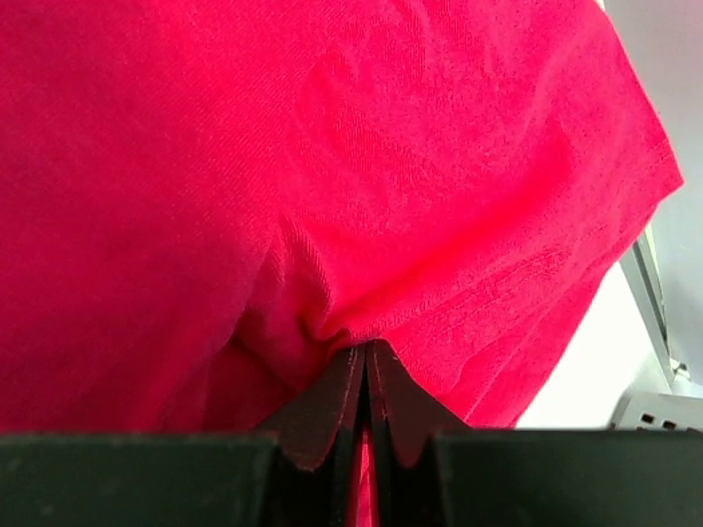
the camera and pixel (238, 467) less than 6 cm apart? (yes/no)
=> yes
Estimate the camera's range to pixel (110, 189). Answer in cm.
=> About 10.1 cm from the camera.
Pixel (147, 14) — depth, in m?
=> 0.099 m from the camera.
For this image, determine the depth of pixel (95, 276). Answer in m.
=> Pixel (95, 276) sits about 0.101 m away.
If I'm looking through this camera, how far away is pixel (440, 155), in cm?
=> I'd estimate 15.5 cm.
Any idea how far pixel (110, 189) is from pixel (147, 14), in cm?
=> Straight line: 3.3 cm.
